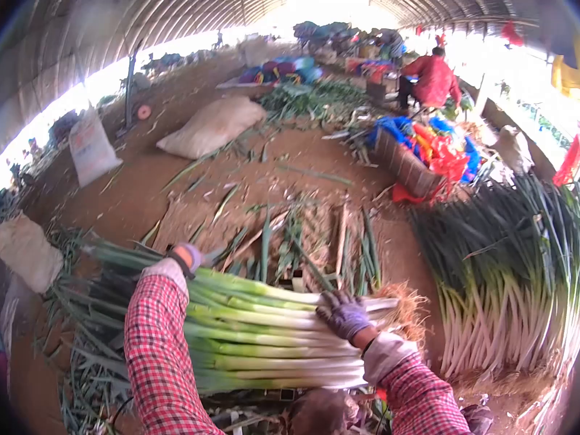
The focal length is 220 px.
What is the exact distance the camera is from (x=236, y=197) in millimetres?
1351

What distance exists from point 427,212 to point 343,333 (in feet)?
3.353

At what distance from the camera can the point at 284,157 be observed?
5.210ft

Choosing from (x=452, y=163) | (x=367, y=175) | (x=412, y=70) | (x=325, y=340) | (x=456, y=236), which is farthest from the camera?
(x=412, y=70)

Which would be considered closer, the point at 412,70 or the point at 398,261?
the point at 398,261

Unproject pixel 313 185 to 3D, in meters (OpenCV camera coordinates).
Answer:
(0.143, -0.200, 1.368)

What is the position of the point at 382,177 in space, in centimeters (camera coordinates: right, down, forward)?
(61.2, -26.6, 137.4)

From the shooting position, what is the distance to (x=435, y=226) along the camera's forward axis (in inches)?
40.27

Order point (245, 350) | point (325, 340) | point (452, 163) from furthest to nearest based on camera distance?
point (452, 163) > point (325, 340) > point (245, 350)

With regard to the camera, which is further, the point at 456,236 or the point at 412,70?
the point at 412,70

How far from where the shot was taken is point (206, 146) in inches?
71.92

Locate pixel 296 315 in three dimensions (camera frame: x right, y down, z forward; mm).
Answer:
(15, 223, 476)

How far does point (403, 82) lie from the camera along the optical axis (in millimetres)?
1984

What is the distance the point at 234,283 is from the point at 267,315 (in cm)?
11.3

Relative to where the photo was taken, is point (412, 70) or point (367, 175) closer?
point (367, 175)

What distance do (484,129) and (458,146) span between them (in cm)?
114.4

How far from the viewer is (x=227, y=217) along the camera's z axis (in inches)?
48.60

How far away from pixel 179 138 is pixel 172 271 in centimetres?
220.4

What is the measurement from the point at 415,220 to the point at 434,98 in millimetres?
1399

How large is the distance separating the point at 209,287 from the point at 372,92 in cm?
255.4

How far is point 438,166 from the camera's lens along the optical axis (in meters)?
1.036

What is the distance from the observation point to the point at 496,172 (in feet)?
4.000

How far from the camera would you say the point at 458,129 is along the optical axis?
1.632 metres
